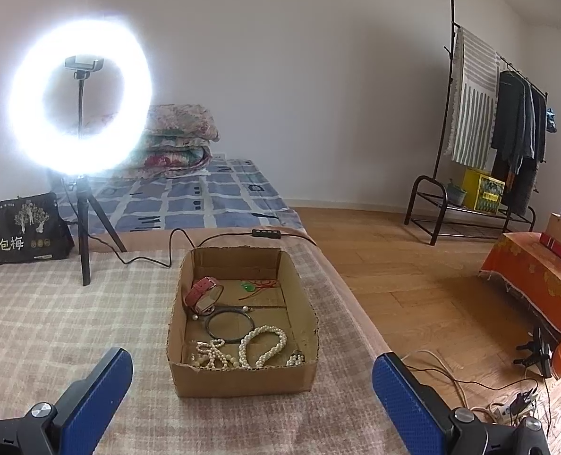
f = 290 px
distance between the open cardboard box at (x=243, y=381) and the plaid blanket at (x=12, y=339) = 0.38 m
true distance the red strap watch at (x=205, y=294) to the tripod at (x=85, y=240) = 0.28 m
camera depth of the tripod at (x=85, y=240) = 0.46 m
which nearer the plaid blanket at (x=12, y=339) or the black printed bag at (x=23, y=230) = the plaid blanket
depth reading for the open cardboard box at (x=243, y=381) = 0.27 m
